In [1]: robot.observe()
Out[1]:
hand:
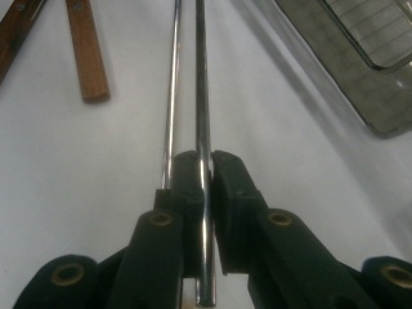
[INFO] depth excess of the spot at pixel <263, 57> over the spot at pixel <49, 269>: 13 cm
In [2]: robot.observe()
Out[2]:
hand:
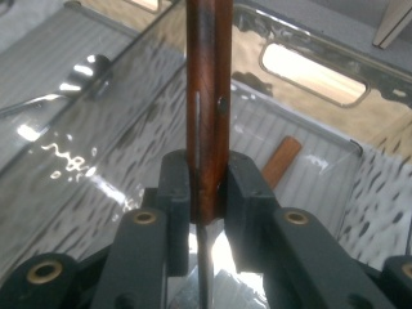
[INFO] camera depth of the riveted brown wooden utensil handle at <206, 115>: 9 cm
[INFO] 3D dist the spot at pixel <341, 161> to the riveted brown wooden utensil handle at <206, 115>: 20 cm
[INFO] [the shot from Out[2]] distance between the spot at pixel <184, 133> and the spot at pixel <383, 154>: 15 cm
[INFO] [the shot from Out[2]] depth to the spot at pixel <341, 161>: 25 cm
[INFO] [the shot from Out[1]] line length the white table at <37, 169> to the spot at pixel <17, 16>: 10 cm
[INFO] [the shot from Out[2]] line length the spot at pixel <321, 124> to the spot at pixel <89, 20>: 26 cm
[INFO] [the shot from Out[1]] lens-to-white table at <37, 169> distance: 16 cm
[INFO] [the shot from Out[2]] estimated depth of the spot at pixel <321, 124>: 26 cm
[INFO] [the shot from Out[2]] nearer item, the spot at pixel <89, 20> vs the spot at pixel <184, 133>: The spot at pixel <184, 133>
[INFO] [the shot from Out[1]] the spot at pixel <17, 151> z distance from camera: 16 cm
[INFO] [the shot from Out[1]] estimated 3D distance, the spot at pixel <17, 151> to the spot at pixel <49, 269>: 13 cm
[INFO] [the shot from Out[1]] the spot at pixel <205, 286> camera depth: 9 cm
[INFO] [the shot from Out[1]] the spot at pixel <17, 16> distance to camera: 16 cm
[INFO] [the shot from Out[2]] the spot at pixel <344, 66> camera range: 21 cm
